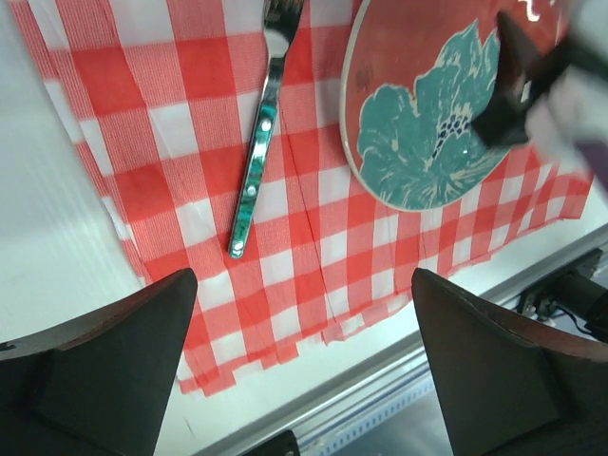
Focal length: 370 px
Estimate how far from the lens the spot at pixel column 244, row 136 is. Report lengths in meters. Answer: Approx. 0.244 meters
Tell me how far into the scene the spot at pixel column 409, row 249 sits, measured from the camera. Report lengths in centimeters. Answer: Approx. 37.8 centimeters
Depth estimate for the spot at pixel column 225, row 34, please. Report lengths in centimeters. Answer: Approx. 20.5 centimeters
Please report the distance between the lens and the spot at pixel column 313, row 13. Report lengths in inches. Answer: Approx. 8.7 inches
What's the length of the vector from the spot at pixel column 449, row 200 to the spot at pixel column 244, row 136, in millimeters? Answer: Approx. 210 millimeters
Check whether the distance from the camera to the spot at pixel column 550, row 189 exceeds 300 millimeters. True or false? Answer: True
